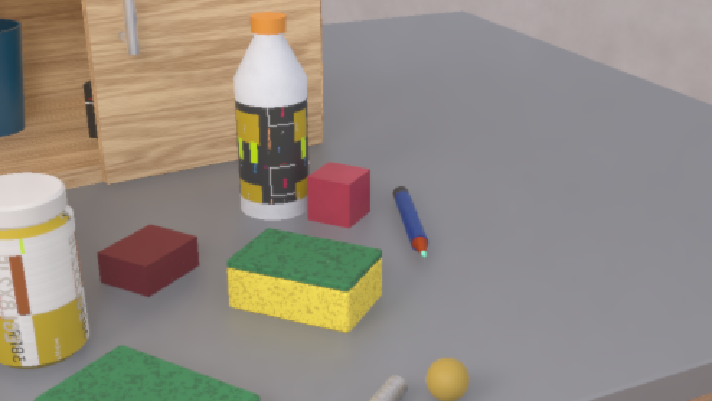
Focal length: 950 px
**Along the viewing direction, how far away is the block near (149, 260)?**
0.720 m

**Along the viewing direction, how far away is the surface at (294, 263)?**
0.685 m

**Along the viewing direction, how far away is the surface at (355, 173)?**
0.841 m

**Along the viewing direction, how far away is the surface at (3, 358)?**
0.623 m

